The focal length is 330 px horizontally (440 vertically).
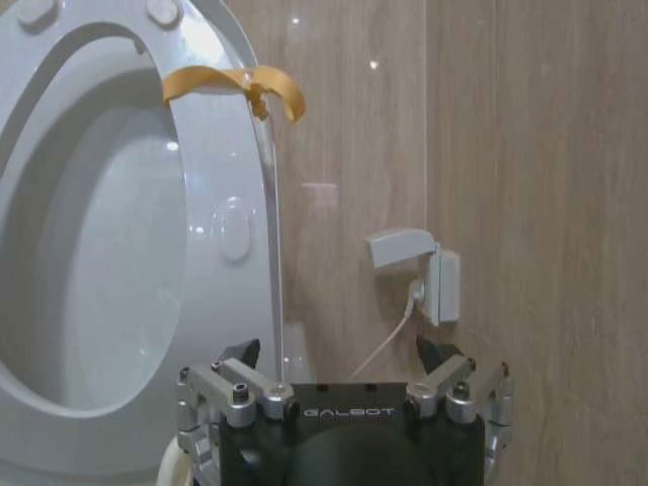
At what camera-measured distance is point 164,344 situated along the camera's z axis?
0.375 meters

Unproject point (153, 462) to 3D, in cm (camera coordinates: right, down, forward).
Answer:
(-17.7, 16.3, 32.1)

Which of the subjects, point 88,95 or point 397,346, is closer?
point 88,95

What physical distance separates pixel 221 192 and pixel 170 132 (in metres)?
0.149

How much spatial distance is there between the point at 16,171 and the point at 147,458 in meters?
0.259

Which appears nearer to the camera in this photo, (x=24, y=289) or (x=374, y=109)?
(x=24, y=289)

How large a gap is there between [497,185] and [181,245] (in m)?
0.420

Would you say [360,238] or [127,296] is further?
[360,238]

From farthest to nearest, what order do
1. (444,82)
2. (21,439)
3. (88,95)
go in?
(444,82), (88,95), (21,439)

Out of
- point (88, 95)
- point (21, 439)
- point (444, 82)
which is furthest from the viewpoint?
point (444, 82)

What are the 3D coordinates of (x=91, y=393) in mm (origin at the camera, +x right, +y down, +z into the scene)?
(-263, 122, 353)

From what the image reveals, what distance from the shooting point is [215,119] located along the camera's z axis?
32.6 cm

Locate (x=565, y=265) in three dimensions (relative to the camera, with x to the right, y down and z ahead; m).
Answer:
(0.245, 0.016, 0.334)

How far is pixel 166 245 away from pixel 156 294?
0.045m

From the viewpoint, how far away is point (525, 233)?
1.290 feet

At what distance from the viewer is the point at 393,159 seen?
63.1 centimetres

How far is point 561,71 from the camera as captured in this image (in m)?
0.335

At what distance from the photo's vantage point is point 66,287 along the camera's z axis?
0.368 metres

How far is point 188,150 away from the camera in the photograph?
32.0 cm

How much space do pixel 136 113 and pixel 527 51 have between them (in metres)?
0.480

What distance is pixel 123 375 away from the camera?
1.195ft

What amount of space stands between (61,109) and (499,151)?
54.0cm

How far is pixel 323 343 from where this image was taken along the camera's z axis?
627 millimetres
